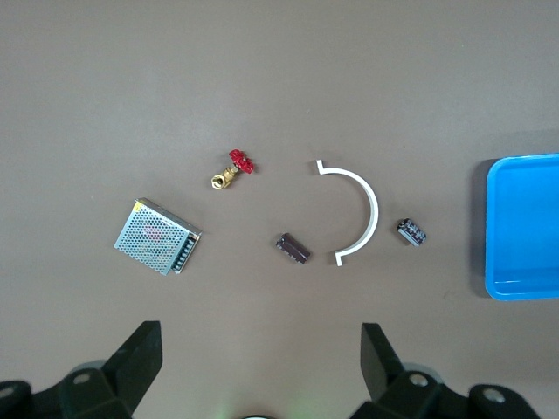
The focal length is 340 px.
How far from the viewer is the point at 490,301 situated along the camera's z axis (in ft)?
2.153

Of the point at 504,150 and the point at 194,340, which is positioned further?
the point at 194,340

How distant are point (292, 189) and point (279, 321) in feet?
0.866

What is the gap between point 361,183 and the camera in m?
0.607

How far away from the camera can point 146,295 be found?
67.2 centimetres

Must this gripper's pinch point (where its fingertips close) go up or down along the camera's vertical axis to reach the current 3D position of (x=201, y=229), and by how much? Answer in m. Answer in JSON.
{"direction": "up", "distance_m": 0.032}

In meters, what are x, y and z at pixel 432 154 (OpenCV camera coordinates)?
(0.274, -0.106, 0.615)

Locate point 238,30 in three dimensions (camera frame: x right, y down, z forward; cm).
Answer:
(-7.8, -32.0, 59.0)

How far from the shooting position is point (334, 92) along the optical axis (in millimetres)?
602

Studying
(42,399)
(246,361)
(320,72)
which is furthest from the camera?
(246,361)

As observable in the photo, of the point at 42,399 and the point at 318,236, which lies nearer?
the point at 42,399

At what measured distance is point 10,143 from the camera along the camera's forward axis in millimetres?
629

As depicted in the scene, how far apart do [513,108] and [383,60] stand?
0.248 metres

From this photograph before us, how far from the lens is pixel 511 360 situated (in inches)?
26.57

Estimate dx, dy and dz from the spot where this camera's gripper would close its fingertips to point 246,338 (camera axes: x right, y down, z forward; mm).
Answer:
(-61, 190, 516)

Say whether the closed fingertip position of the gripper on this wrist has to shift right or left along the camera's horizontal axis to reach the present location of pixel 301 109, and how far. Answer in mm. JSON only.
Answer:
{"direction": "right", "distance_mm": 45}

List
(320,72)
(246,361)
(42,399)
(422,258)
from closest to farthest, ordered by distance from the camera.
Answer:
1. (42,399)
2. (320,72)
3. (422,258)
4. (246,361)

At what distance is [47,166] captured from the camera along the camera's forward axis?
2.083 feet

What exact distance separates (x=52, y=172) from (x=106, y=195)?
0.361ft

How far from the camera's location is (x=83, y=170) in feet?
2.083

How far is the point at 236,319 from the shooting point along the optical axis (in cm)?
67.5

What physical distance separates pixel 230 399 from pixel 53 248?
47.0 cm

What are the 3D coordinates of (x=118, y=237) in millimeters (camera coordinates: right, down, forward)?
(-318, 48, 655)

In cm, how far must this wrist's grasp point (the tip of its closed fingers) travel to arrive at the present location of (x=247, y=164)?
44.9

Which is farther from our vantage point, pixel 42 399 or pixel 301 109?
pixel 301 109

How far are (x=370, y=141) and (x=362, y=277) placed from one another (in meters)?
0.256

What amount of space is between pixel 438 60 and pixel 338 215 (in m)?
0.323
